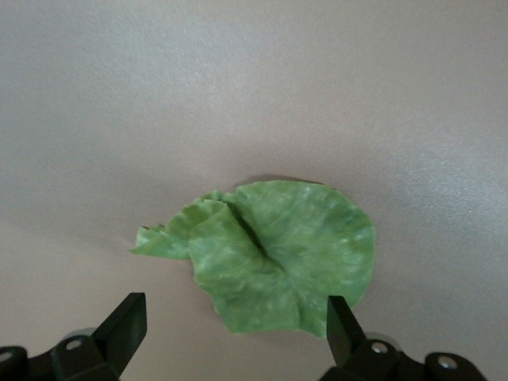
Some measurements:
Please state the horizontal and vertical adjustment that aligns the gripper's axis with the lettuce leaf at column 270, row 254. 0.019 m to the right and 0.023 m up
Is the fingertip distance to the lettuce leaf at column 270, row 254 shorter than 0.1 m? Yep
